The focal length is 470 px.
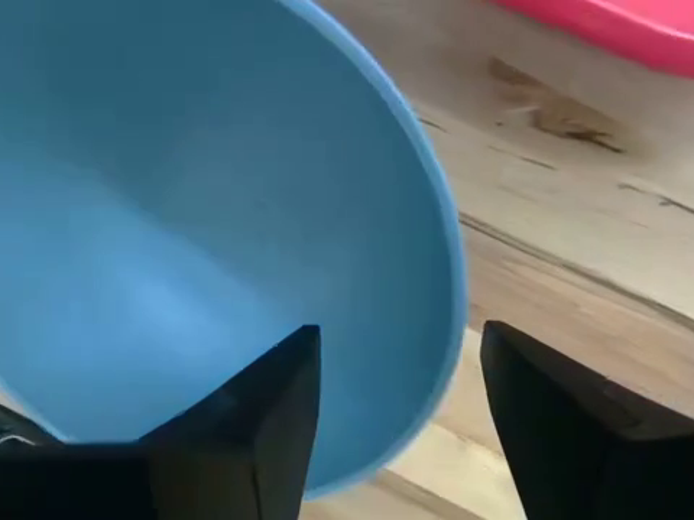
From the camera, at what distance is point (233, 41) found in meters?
0.130

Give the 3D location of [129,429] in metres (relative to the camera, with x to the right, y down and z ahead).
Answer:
(-0.073, 0.057, 0.158)

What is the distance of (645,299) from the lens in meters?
0.162

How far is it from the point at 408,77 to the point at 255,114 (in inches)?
1.99

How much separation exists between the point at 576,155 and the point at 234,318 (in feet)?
0.434

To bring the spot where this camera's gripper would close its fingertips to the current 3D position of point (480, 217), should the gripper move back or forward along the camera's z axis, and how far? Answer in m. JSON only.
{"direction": "forward", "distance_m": 0.055}

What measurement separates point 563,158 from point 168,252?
0.143 meters

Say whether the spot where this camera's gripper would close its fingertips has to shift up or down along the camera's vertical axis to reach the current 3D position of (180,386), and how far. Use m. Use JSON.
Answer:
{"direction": "down", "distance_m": 0.027}

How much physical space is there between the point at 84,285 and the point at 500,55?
15.8 cm

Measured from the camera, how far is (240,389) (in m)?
0.073

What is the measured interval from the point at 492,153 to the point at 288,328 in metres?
0.095

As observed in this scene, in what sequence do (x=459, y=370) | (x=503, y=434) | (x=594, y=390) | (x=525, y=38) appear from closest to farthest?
(x=594, y=390) < (x=503, y=434) < (x=525, y=38) < (x=459, y=370)

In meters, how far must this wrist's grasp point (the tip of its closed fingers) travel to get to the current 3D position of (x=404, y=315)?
0.028

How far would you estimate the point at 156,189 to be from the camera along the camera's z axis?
0.560 feet

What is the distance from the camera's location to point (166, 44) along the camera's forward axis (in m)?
0.134

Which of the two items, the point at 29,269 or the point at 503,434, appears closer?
the point at 503,434

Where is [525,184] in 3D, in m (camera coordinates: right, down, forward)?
(0.060, -0.025, 0.156)

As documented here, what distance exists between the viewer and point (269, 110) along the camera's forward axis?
0.479 ft

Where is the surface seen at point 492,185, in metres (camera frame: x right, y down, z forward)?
(0.049, -0.025, 0.159)

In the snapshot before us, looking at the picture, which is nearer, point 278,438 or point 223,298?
point 278,438

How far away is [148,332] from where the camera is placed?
0.569 ft

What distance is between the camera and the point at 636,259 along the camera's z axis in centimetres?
15.7

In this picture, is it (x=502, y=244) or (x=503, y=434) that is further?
(x=502, y=244)

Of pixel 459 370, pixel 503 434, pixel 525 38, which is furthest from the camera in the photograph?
pixel 459 370

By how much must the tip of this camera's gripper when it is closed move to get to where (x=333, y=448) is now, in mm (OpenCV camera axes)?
(-17, 37, 30)

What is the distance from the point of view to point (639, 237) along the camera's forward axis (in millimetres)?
154

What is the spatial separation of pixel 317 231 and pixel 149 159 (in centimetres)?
6.3
